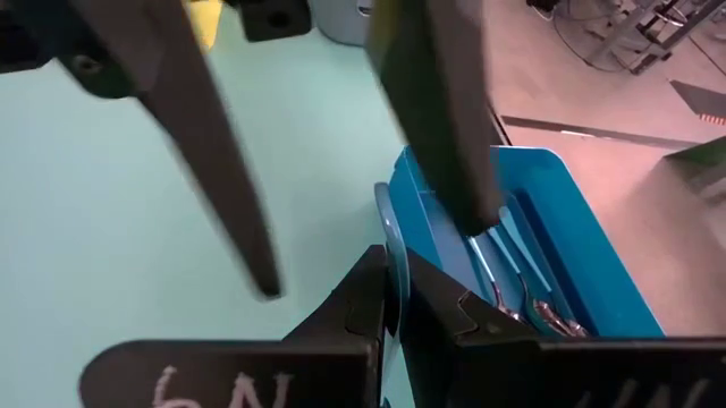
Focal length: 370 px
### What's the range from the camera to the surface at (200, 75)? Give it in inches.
2.4 inches

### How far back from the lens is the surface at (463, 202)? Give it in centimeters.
7.1 centimeters

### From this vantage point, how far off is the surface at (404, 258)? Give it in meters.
0.093 meters

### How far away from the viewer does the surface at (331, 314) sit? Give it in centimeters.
6.5 centimeters

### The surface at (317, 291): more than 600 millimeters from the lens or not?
nope

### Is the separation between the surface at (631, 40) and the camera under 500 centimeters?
yep

